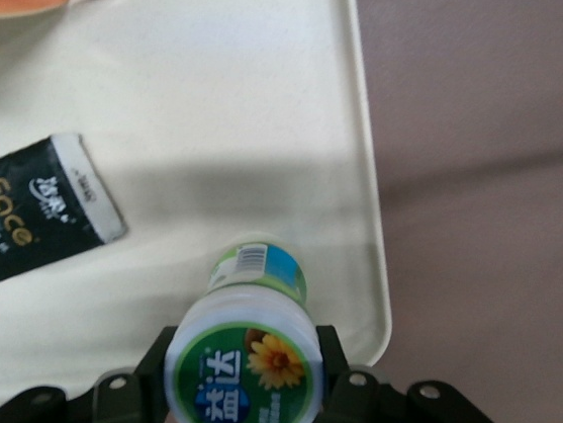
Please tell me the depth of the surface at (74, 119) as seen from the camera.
Around 18.7 centimeters
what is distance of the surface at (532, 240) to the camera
Around 19.7 centimeters
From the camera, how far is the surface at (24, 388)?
Around 23.4 centimeters
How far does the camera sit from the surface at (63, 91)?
Around 18.3 centimeters
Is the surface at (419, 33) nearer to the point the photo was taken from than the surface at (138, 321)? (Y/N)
Y
